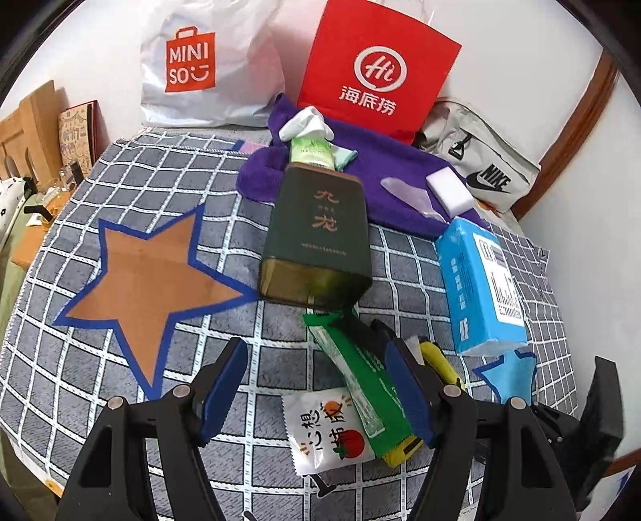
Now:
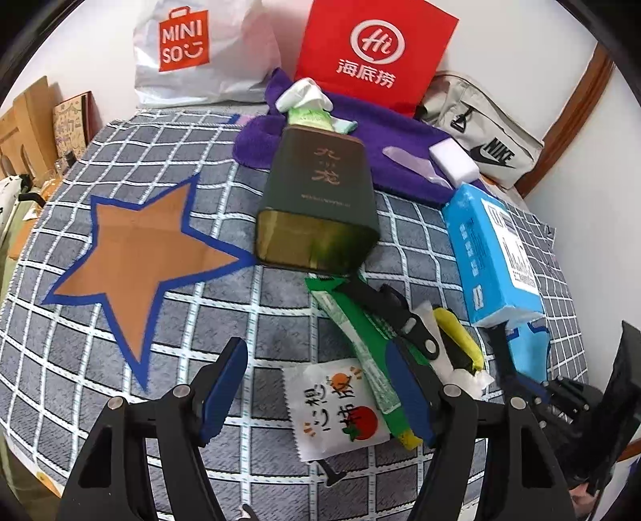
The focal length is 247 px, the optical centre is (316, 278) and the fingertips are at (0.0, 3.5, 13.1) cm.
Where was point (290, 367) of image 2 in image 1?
[289, 394]
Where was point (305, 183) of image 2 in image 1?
[305, 230]
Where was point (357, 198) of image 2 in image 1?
[352, 243]
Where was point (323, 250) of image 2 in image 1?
[320, 287]
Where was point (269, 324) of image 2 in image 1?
[270, 355]
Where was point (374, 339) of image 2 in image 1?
[363, 372]
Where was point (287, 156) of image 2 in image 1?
[288, 199]
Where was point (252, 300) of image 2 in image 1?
[254, 333]
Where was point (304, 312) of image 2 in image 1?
[301, 345]
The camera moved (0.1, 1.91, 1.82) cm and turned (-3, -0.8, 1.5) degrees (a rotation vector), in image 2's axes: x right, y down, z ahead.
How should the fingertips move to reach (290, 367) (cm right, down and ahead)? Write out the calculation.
Match in image 1: (289, 394)
Lens distortion: too large to triangulate
Estimated depth ≈ 15.2 cm
Right of the camera ≈ -1.7 cm
Down from the camera ≈ 5.7 cm
Offset = (right, down, depth) - fingertips = (-1.7, 5.7, 15.2) - (0.0, 3.5, 13.1) = (-1.7, 2.2, 2.1) cm
Between the fingers? no
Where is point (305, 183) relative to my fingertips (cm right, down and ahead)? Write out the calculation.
Match in image 1: (305, 230)
Lens distortion: too large to triangulate
Estimated depth ≈ 15.1 cm
Right of the camera ≈ -0.7 cm
Down from the camera ≈ -6.1 cm
Offset = (right, down, depth) - fingertips = (-0.7, -6.1, 15.1) - (0.0, 3.5, 13.1) = (-0.7, -9.6, 2.0) cm
Between the fingers? no
